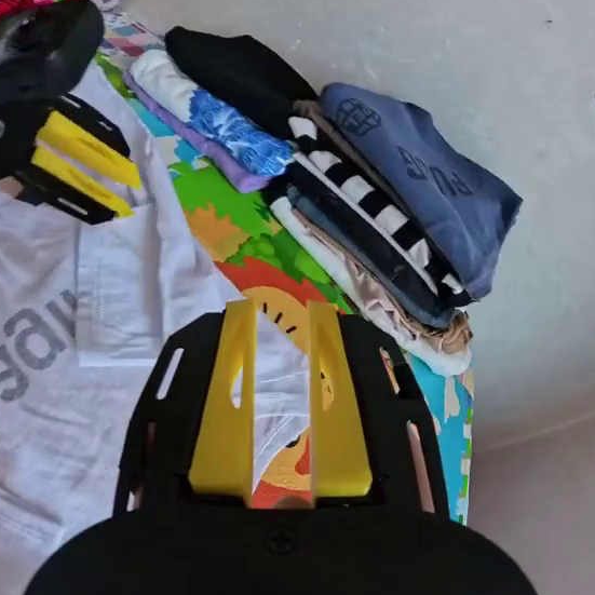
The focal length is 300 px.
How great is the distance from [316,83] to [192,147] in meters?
0.58

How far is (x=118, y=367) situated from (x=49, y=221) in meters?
0.28

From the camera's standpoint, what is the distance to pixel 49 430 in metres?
0.27

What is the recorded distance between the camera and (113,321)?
387 millimetres

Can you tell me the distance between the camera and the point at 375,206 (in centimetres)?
62.5

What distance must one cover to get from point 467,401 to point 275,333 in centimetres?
71.3

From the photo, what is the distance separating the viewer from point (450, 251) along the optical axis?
1.885 ft

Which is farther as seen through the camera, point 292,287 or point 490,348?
point 490,348

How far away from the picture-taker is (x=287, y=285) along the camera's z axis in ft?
2.17

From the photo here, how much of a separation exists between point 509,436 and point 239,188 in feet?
7.10

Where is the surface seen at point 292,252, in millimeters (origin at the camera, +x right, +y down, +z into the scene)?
(-13, -111, 736)

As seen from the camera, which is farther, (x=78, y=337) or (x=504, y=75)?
(x=504, y=75)

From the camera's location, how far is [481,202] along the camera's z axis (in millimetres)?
691

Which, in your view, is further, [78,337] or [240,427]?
[78,337]

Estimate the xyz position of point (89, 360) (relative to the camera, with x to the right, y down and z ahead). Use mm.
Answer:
(-277, 82, 339)

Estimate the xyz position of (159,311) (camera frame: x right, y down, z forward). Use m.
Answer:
(-0.214, 0.021, 0.438)

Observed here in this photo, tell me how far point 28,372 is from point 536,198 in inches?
56.89

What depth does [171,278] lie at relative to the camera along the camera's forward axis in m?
0.48

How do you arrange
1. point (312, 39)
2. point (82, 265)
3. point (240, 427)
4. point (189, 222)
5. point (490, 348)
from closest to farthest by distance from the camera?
point (240, 427) → point (82, 265) → point (189, 222) → point (312, 39) → point (490, 348)

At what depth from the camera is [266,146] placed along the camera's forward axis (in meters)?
0.64

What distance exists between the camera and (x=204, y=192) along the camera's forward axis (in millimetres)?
663

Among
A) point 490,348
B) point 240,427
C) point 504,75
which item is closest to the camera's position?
point 240,427

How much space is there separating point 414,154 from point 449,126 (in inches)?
18.55
